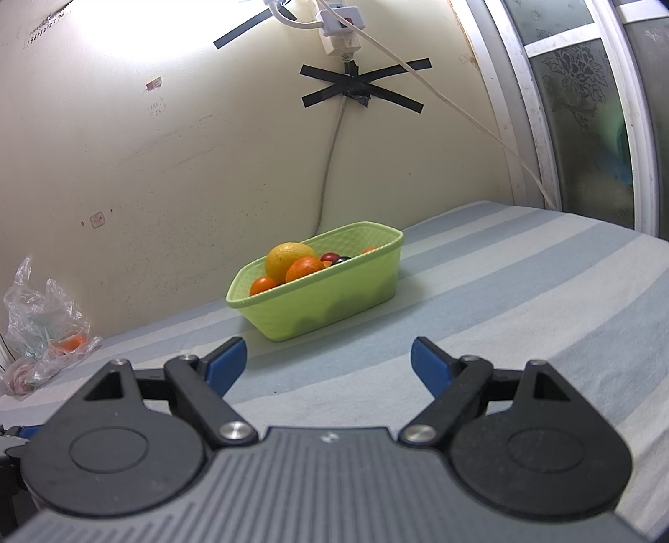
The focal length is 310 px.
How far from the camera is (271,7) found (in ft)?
1.085

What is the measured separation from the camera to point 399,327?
0.236 meters

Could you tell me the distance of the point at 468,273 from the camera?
274 millimetres

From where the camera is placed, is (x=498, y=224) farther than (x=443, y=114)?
No

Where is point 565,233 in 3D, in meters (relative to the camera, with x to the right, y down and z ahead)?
(0.258, -0.037, 0.262)

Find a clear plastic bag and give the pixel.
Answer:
[39, 321]

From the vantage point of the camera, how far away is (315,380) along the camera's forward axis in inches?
8.23

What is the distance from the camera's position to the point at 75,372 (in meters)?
0.376

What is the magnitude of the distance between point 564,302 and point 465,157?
0.397m

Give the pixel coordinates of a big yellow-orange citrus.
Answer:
(289, 258)

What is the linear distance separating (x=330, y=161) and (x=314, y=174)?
0.111 feet

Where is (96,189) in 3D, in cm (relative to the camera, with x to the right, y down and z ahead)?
(-41.4, -14.1, 43.9)

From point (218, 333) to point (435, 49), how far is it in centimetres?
57.5

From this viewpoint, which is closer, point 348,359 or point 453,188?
point 348,359

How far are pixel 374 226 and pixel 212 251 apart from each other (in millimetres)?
285

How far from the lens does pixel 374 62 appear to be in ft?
1.420

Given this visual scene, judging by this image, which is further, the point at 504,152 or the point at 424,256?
the point at 504,152

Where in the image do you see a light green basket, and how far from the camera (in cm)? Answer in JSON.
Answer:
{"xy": [334, 308], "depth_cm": 27.1}

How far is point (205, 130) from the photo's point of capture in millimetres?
439

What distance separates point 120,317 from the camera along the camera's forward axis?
51.0cm
